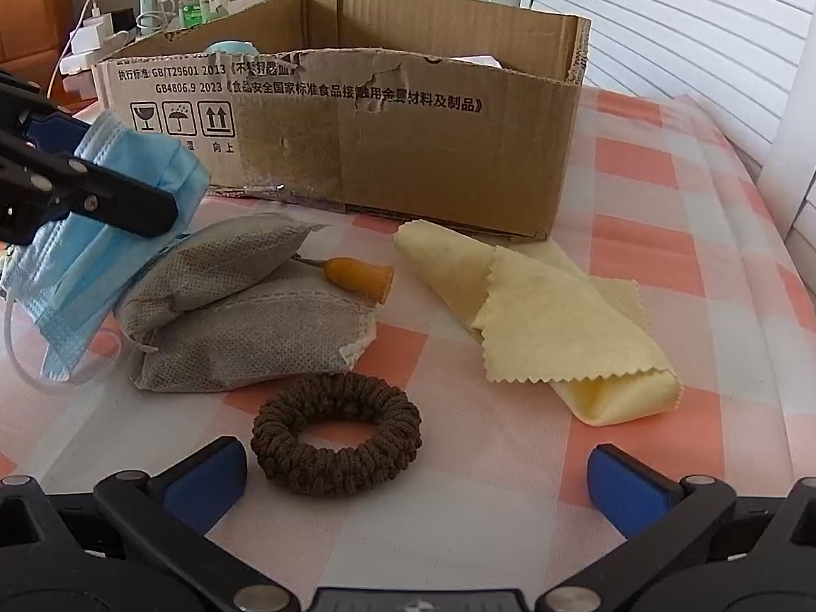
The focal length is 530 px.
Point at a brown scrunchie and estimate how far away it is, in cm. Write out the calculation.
Location: (348, 396)
Endpoints: (253, 434), (419, 434)
Size in pixels = 419 - 253 = 166 px
Real size ≈ 4.7 cm
Distance from the camera = focal length · real size / size in pixels = 530 · 4.7 / 166 = 15.0 cm
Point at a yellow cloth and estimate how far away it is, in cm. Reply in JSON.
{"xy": [568, 329], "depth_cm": 15.5}
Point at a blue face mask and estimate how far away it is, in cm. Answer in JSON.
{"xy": [68, 278], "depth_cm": 14.6}
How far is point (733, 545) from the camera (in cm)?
7.5
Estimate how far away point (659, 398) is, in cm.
14.2
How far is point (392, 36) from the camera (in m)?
0.41
